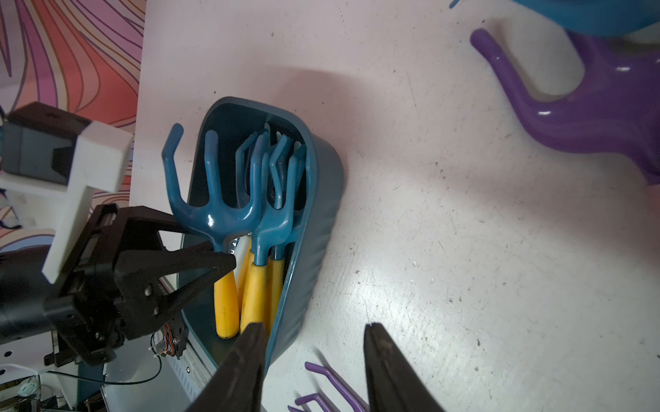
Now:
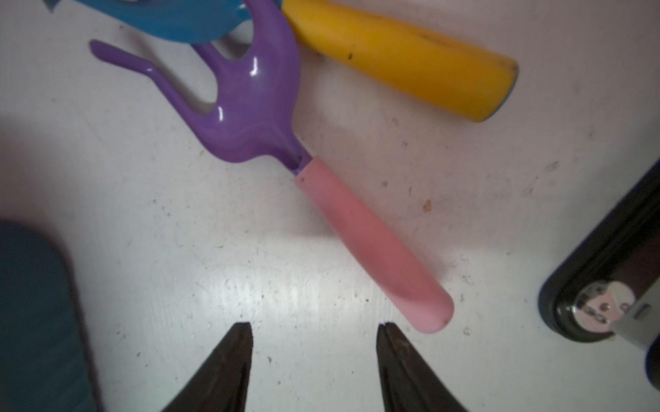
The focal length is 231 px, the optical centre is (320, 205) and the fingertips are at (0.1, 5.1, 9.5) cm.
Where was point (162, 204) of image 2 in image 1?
[442, 168]
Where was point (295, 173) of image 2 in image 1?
[651, 181]
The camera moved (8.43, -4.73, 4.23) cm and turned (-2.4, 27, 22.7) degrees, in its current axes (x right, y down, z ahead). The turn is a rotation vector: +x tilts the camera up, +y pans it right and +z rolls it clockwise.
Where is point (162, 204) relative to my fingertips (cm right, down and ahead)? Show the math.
Same point in image 1: (442, 168)
Lens distortion: small
Corrected for the turn = (442, 168) rotated by (2.4, -27, -22.7) degrees = (304, 142)
Parallax in x = 304 - 162 = 142 px
Pixels from centre = 304 - 320 = -16 px
Depth = (focal length · move right - pixels from centre · move ahead) / parallax = (231 · 8.43 - (-16) · 4.23) / 142 = (1947.33 - (-67.68)) / 142 = 2015.01 / 142 = 14.2 cm
Right of the camera = (x - centre x) · depth / focal length = (162 - 320) · 14.2 / 231 = -9.7 cm
Down from the camera = (y - centre y) · depth / focal length = (204 - 205) · 14.2 / 231 = -0.1 cm
From the fingertips = (right, down, depth) - fingertips = (-9.7, -0.1, 14.2) - (0.1, 5.1, 9.5) = (-9.8, -5.2, 4.7) cm
Between the fingers? no
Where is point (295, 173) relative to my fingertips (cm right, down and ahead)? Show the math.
Same point in image 1: (651, 181)
Lens distortion: small
Corrected for the turn = (651, 181) rotated by (2.4, -27, -22.7) degrees = (425, 114)
Parallax in x = 425 - 295 = 130 px
Pixels from centre = 425 - 320 = 105 px
Depth = (focal length · move right - pixels from centre · move ahead) / parallax = (231 · 8.43 - 105 · 4.23) / 130 = (1947.33 - 444.15) / 130 = 1503.18 / 130 = 11.6 cm
Right of the camera = (x - centre x) · depth / focal length = (295 - 320) · 11.6 / 231 = -1.3 cm
Down from the camera = (y - centre y) · depth / focal length = (173 - 205) · 11.6 / 231 = -1.6 cm
From the fingertips = (right, down, depth) - fingertips = (-1.3, -1.6, 11.6) - (0.1, 5.1, 9.5) = (-1.4, -6.7, 2.1) cm
Between the fingers? no
